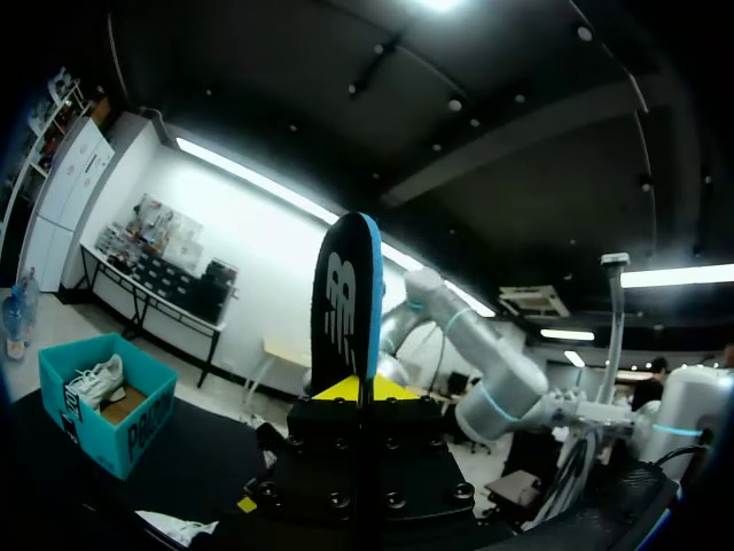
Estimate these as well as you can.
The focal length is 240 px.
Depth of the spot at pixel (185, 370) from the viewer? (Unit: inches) It's roughly 84.8 in from the lens.
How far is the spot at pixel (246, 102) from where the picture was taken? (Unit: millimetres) 2163 mm or so.
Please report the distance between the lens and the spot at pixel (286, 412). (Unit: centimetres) 254.7 cm or so.
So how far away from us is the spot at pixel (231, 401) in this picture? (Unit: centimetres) Roughly 214.4 cm.
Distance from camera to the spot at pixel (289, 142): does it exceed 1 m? Yep
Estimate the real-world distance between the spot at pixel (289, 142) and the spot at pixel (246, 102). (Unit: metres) About 0.879 m.
